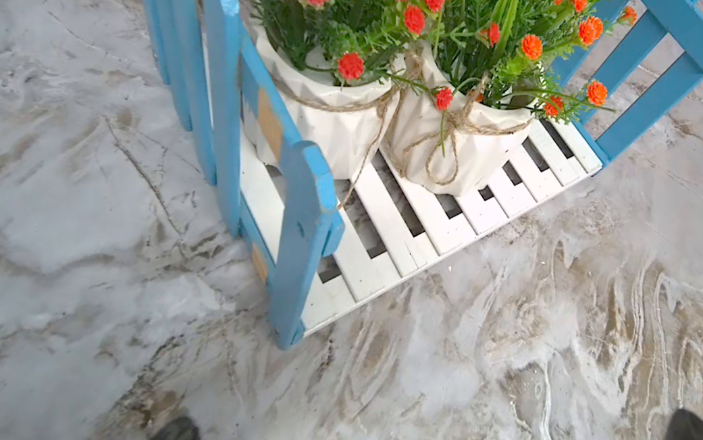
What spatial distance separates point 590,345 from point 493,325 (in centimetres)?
7.5

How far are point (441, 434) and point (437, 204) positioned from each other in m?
0.132

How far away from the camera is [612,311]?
0.313 metres

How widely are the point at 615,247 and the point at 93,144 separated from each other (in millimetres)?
370

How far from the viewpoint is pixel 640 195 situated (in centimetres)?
36.4

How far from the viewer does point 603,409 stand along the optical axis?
28.4 centimetres

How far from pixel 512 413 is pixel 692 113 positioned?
0.376m

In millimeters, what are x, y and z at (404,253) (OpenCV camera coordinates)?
(36, 20, 290)

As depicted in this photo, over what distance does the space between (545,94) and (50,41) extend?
0.314m

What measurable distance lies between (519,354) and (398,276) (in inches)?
3.72

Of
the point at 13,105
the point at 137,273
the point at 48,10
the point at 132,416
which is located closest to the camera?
the point at 132,416

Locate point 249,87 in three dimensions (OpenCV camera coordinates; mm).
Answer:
(-36, -46, 174)

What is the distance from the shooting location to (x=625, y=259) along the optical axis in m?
0.334

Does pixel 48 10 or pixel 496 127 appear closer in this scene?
pixel 496 127

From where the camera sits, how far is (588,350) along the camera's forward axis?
0.979 feet

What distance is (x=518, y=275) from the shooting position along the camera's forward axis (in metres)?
0.313

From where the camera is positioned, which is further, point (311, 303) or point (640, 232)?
point (640, 232)

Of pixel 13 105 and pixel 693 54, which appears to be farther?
pixel 13 105

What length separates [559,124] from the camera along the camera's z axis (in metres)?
0.358

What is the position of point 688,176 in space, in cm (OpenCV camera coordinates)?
(32.4, -3.7, 38.4)

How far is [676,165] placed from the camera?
0.387 m

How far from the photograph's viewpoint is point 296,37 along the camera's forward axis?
8.79 inches

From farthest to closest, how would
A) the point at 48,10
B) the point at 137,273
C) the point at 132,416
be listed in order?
the point at 48,10
the point at 137,273
the point at 132,416
